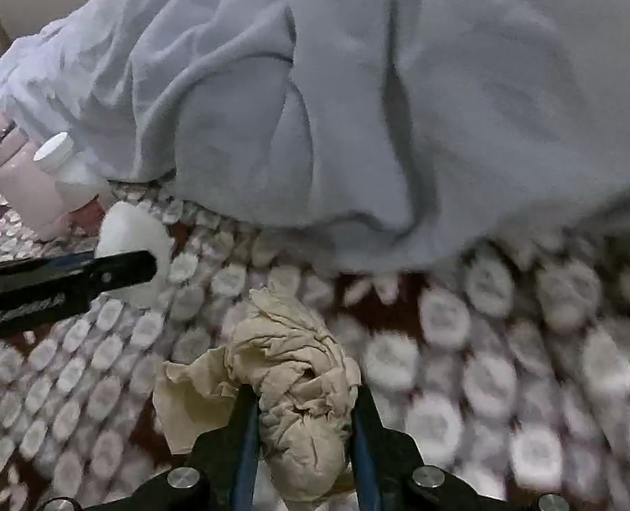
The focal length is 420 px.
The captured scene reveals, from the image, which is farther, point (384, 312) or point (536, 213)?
point (384, 312)

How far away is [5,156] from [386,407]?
0.41 metres

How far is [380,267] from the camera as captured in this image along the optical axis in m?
0.21

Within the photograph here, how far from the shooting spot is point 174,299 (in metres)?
0.28

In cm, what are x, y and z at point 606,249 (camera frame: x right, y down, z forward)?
(15.5, -0.7, 18.1)

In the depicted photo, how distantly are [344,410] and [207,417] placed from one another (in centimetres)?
4.2

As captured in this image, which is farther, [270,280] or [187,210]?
[187,210]

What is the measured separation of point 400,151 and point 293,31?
3.29 inches

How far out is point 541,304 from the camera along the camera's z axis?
0.17m

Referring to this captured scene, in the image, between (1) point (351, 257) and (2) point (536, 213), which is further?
(1) point (351, 257)

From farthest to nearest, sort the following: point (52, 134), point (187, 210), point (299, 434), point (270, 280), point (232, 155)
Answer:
point (52, 134) → point (187, 210) → point (270, 280) → point (232, 155) → point (299, 434)

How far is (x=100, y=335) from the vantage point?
272 millimetres

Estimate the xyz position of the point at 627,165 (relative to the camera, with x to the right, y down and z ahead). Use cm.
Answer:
(12.4, -3.9, 12.8)

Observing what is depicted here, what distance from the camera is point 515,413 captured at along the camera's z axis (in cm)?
15.5

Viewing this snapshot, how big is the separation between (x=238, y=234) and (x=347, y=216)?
0.11 metres

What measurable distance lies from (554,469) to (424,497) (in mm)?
111

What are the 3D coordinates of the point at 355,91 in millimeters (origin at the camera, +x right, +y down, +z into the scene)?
(19, -76, 181)

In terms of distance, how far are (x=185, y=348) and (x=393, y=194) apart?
151 millimetres

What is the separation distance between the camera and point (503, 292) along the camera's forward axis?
192mm

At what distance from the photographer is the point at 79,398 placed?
9.20 inches

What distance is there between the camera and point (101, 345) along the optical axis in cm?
26.4

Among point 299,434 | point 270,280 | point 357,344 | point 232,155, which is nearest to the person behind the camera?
point 299,434

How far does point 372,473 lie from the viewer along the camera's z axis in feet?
0.26
